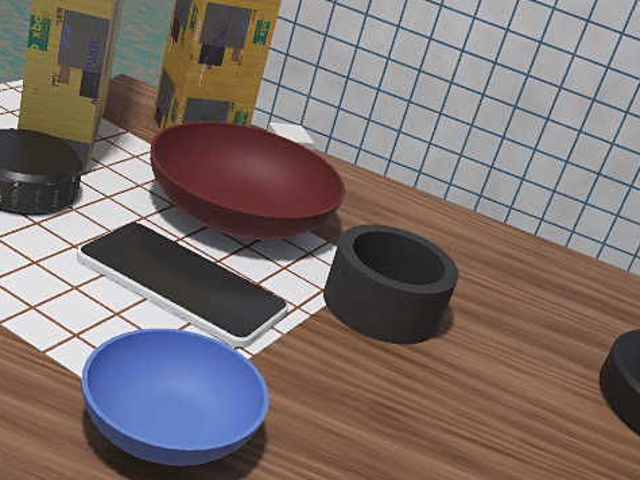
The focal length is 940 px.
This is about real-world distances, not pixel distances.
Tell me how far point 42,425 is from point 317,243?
328mm

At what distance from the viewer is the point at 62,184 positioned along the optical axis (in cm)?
73.4

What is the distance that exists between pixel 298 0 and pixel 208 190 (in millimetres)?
392

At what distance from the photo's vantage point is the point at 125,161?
0.85m

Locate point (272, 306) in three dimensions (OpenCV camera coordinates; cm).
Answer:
(-3.5, 5.0, 69.9)

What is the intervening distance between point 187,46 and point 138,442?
1.485 feet

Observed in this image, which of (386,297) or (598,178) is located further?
(598,178)

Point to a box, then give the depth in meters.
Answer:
(78, 0), 0.736 meters

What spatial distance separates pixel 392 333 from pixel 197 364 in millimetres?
170

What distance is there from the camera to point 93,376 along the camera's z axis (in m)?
0.56

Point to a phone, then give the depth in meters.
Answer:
(185,283), 0.696 meters

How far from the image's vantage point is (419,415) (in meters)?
0.65

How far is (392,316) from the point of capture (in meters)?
0.70

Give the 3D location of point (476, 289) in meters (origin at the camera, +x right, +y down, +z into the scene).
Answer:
(0.138, 0.044, 0.823)

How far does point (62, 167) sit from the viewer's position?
0.74m

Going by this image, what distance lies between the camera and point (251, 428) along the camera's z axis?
1.770 ft

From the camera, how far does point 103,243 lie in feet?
2.34
